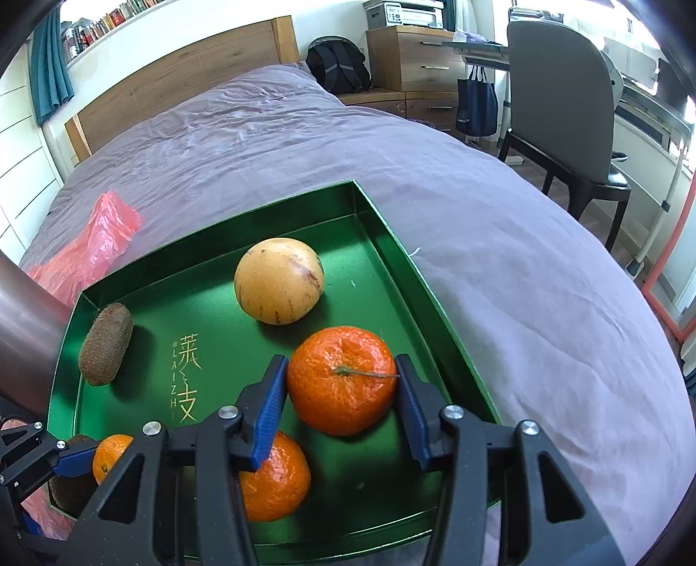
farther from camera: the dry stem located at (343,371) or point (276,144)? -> point (276,144)
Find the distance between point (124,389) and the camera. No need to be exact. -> 5 inches
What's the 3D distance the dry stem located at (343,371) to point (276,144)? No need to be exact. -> 17 inches
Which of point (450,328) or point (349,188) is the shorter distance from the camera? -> point (450,328)
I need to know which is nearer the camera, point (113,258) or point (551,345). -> point (551,345)
